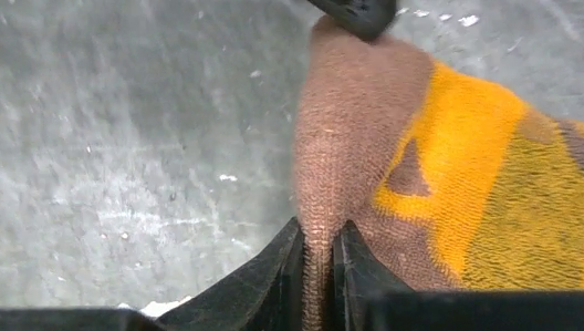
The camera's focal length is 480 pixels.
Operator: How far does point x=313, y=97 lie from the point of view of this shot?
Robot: 5.7 inches
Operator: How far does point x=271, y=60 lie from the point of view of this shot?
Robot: 8.5 inches
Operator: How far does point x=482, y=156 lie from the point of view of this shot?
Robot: 6.8 inches
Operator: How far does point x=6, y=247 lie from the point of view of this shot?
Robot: 8.5 inches
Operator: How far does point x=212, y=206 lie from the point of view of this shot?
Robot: 8.2 inches
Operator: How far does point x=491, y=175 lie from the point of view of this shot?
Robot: 6.8 inches
